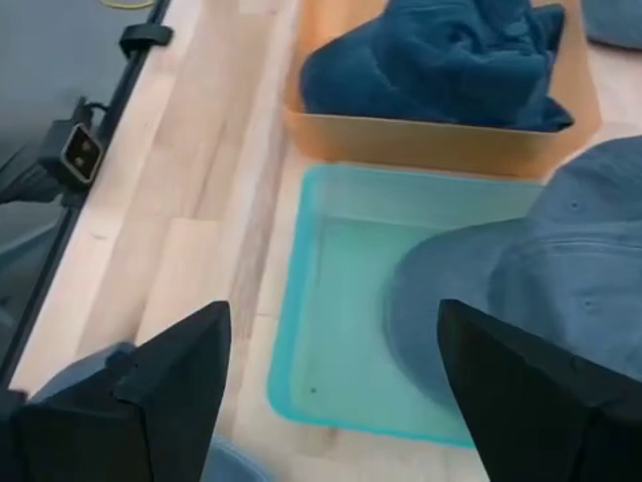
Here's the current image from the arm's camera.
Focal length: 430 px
How far is the point at (565,366) from me, looking through this camera in cm? No need to be exact. Digits only.
=> 7
How far is the point at (186,134) from me, looking through this camera in cm? No need to be exact. Digits only.
=> 43
How far is the point at (90,147) from me, looking through this camera in cm? No need to be exact. Digits only.
=> 39
How far is the point at (316,236) from me, looking through this camera in cm? No need to be exact. Digits only.
=> 38
How far is the point at (615,334) from me, looking through this camera in cm? No need to be exact. Digits only.
=> 22
How far is the point at (375,453) from me, looking through this camera in cm? No need to be exact. Digits only.
=> 30
